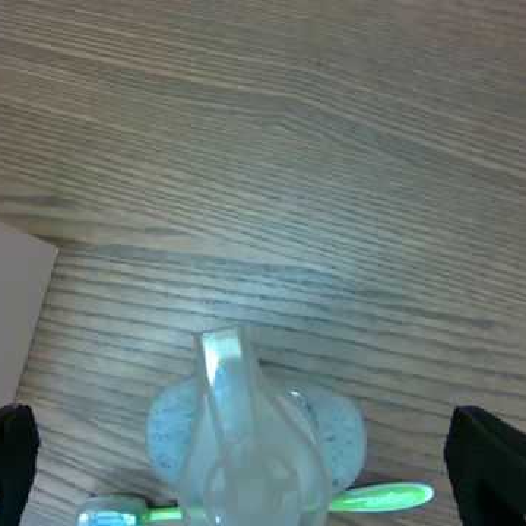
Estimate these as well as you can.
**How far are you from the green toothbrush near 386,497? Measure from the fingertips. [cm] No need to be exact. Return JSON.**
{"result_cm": 20}

